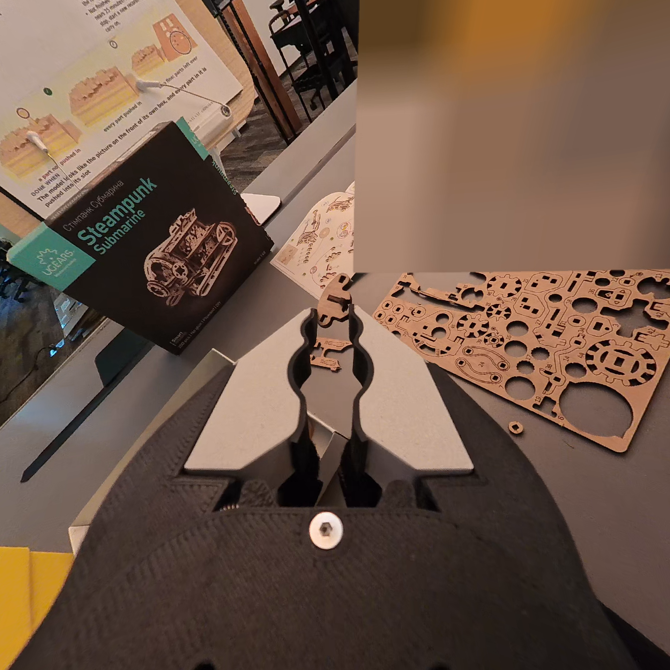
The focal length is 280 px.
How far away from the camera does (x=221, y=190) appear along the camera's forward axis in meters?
0.324

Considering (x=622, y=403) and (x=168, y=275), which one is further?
(x=168, y=275)

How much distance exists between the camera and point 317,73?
1960mm

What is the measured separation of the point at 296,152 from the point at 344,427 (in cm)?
57.1

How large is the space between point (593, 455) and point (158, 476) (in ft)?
0.663

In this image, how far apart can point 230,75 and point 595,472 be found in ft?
1.741

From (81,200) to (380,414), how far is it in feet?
1.046

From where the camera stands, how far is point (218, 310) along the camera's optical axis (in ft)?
1.231

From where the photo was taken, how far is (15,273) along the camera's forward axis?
4.020 m

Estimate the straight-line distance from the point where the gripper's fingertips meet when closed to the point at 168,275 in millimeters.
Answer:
252

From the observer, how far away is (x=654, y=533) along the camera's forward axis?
5.07 inches

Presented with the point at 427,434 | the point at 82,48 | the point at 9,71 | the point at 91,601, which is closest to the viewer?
the point at 91,601

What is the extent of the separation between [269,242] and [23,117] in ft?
0.862

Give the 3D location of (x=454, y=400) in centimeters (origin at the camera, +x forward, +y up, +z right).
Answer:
(8.1, -1.9, 3.5)

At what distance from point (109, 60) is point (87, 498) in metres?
0.468

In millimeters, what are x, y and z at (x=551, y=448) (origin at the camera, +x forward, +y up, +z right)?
(160, -65, 123)

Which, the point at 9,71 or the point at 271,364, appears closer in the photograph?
the point at 271,364

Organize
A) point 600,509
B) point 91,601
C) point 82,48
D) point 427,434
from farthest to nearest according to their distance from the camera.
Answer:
point 82,48 → point 600,509 → point 427,434 → point 91,601

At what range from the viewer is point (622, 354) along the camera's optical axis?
16.7 cm

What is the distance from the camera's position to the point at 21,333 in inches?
126.15

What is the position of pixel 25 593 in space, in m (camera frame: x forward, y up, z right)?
(0.189, -0.174, -0.208)

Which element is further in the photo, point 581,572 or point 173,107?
point 173,107

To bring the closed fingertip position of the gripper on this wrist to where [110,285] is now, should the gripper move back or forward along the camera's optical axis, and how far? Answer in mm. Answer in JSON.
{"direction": "forward", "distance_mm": 128}

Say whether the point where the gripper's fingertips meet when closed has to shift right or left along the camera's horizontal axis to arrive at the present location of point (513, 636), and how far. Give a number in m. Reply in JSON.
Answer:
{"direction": "right", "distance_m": 0.025}

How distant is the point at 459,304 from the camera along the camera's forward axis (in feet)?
0.749

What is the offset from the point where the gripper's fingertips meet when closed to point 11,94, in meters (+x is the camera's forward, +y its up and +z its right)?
(0.122, 0.221, -0.316)

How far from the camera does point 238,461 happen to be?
0.215ft
